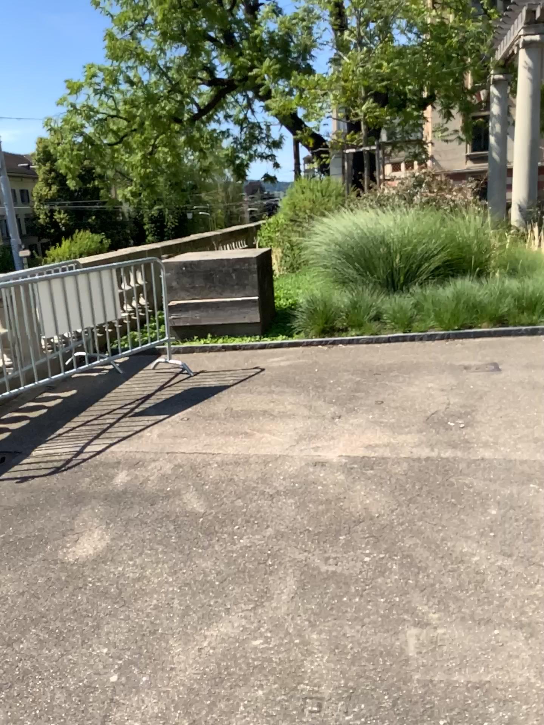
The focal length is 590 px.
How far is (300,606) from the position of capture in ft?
7.24

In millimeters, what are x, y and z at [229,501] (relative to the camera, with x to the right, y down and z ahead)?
(-215, 766, 3086)

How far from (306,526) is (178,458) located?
1.18 m

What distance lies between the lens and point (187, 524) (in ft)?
9.50

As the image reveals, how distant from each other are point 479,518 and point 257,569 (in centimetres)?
102

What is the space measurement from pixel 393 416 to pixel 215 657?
2289mm

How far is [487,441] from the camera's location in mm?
3465

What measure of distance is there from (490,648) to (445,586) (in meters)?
0.34

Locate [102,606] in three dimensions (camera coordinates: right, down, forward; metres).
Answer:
(-0.66, 0.99, 2.33)

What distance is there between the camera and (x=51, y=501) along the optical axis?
3262mm

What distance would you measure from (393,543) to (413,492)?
486mm

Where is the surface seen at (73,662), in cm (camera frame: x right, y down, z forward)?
(-68, 106, 204)

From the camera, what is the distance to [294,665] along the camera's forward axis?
192 centimetres

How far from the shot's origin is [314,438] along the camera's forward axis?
148 inches

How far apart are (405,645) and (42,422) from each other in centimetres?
346

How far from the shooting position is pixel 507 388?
166 inches

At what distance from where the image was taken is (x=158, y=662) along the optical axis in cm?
199

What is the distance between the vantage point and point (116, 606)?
2318 millimetres
